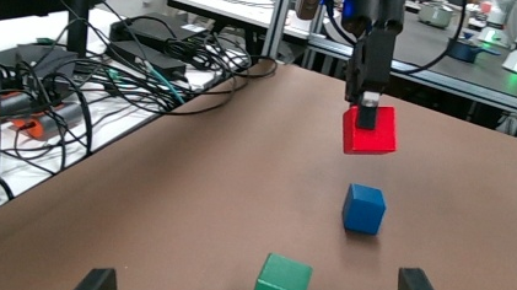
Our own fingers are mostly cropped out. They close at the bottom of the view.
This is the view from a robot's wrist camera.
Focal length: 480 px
distance, fingertips to the red block ... 38.5 cm
